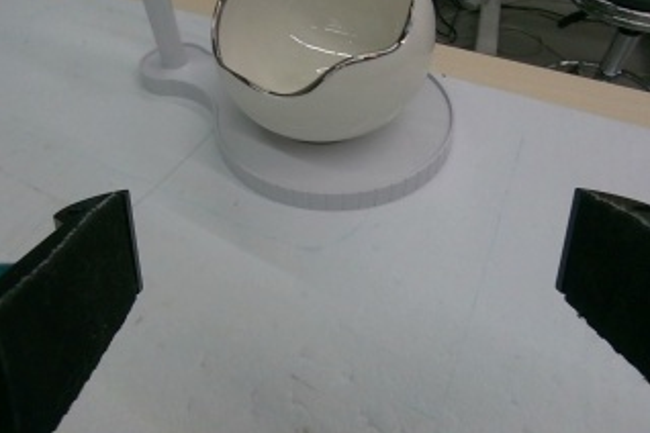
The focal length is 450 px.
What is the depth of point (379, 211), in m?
0.267
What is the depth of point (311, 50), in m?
0.317
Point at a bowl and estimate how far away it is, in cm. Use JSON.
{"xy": [323, 41], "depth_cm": 31.5}
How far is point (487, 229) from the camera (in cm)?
25.5
